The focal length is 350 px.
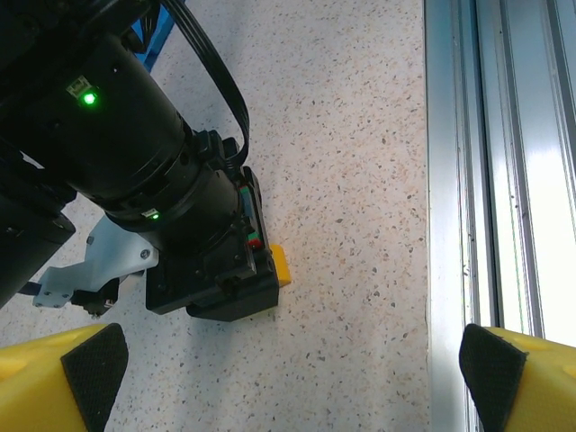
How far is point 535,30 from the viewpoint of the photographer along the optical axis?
0.253 m

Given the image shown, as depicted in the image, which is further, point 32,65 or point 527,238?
point 527,238

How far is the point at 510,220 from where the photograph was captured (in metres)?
0.217

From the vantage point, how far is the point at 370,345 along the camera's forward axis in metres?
0.228

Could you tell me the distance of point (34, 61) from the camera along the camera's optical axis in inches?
4.47

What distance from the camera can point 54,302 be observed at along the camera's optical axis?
0.671ft

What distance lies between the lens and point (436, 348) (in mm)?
210

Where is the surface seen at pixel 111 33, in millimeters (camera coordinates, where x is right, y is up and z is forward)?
(-65, 67, 128)

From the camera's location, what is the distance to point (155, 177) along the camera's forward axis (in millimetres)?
153

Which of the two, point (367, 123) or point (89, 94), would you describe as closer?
point (89, 94)

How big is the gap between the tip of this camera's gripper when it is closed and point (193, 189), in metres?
0.100

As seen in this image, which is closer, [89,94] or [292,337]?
[89,94]

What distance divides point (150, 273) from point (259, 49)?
0.298 metres

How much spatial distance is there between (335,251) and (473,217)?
0.097 m

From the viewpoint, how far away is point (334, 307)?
24.8cm

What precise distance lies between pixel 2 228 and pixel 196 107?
1.046 feet

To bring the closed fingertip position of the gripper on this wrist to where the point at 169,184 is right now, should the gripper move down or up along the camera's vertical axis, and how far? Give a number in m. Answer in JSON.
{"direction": "up", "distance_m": 0.048}

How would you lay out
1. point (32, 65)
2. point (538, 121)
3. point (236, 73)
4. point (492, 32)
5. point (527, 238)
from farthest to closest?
point (236, 73) → point (492, 32) → point (538, 121) → point (527, 238) → point (32, 65)

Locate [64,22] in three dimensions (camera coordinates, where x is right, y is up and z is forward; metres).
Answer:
(-0.074, 0.064, 0.115)

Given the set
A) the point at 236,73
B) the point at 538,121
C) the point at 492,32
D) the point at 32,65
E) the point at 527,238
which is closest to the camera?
the point at 32,65

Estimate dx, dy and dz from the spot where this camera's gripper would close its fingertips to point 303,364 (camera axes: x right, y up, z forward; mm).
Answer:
(10, -69, 150)

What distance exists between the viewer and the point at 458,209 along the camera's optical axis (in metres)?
0.234

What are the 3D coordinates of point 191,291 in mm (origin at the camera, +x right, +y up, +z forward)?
(-51, -40, 183)

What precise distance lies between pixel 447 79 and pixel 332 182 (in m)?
0.121

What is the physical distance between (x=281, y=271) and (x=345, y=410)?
0.331 ft

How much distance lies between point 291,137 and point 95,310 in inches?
8.25

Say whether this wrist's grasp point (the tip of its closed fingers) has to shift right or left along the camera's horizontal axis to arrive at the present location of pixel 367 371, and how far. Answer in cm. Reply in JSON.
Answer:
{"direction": "right", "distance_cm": 5.0}
